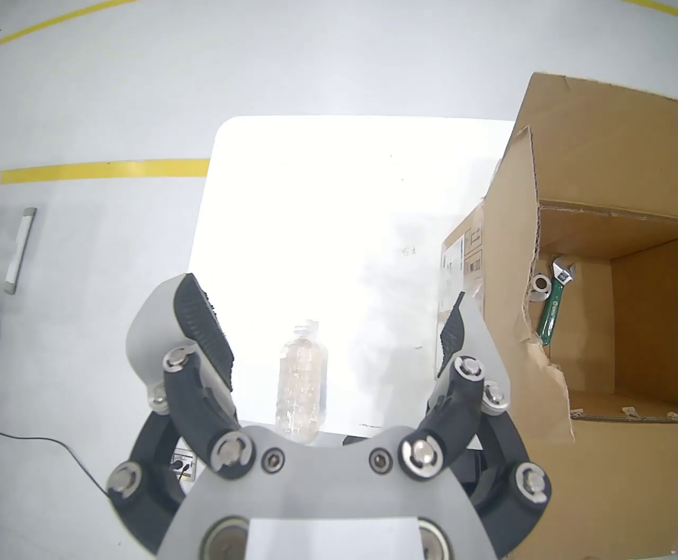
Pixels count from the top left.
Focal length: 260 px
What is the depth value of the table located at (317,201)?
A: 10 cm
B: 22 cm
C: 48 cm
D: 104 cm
C
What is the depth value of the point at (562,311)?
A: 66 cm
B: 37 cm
B
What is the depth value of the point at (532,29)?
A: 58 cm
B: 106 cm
B
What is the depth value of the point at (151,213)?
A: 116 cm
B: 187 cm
A
